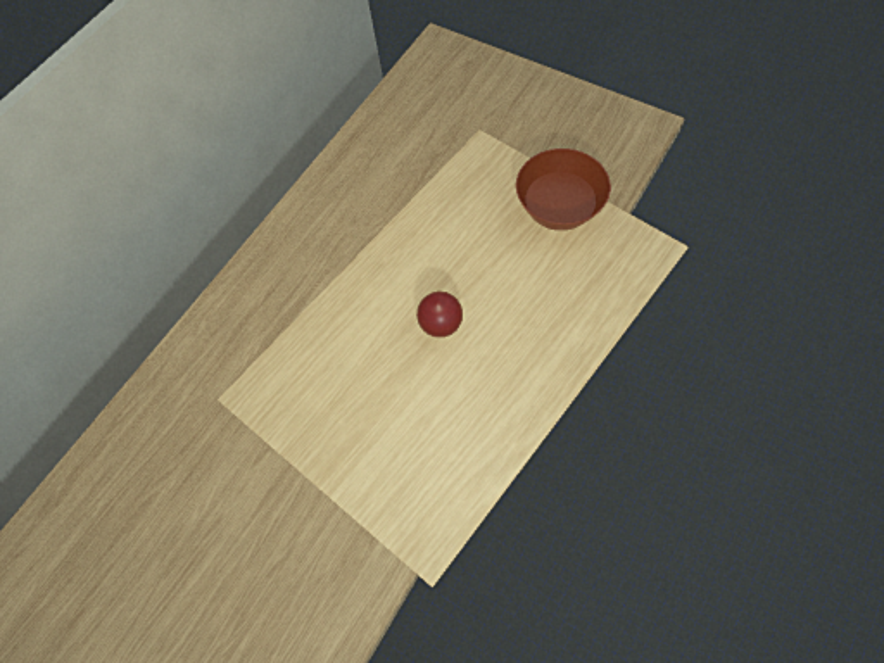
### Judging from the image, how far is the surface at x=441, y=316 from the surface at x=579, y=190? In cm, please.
33.1

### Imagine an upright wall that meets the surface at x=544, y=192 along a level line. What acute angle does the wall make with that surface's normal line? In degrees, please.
0

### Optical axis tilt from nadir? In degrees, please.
25

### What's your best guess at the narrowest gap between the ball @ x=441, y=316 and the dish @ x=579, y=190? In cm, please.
17.8

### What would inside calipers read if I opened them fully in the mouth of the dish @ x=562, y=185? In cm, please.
14.0

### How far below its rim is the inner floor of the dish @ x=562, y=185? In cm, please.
3.6

